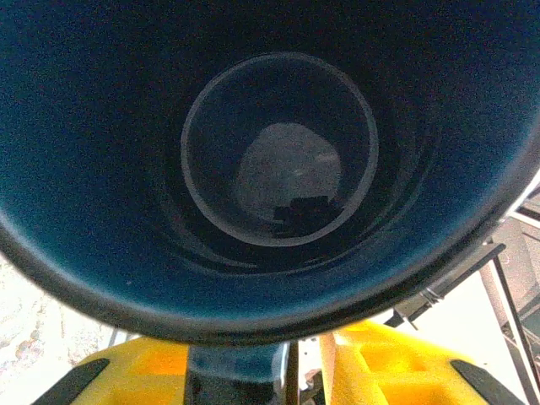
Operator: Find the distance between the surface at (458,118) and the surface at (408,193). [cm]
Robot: approx. 2.6 cm
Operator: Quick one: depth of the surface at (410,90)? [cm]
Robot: approx. 8.8 cm
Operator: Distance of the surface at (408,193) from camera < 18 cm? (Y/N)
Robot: Y
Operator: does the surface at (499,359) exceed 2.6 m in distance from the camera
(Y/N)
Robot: Y
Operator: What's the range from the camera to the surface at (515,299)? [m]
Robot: approx. 3.874 m
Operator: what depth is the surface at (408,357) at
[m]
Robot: approx. 0.067 m
